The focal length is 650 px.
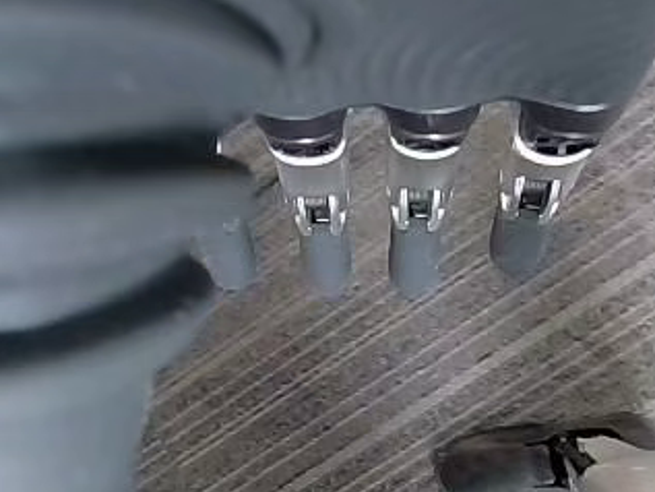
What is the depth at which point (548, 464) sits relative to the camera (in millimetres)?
482

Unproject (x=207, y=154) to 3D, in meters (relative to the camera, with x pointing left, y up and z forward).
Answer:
(0.012, 0.009, 0.068)

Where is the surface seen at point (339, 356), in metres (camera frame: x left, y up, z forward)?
(-0.011, -0.096, 0.562)

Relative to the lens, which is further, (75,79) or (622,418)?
(622,418)

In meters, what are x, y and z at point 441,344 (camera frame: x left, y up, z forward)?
(-0.097, -0.083, 0.546)

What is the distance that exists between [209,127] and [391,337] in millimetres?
499

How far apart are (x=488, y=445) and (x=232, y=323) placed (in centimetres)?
24.8

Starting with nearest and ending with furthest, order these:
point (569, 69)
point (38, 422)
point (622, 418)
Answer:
point (38, 422), point (569, 69), point (622, 418)

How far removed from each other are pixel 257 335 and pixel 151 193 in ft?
1.73

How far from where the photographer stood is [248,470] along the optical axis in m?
0.57

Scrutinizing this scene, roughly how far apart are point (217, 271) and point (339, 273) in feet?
0.16

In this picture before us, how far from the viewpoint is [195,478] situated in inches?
22.68

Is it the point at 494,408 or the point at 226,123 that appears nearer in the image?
the point at 226,123

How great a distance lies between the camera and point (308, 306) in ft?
1.88

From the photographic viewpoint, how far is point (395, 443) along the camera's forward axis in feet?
1.78

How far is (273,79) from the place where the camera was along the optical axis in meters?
0.08

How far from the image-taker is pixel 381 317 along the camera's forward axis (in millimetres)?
558

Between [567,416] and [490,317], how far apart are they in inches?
4.11

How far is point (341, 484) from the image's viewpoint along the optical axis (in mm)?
549

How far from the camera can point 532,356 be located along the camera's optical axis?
530mm

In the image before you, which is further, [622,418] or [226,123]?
[622,418]

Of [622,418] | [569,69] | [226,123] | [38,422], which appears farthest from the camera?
[622,418]

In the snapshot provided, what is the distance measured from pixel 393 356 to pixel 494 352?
0.282ft
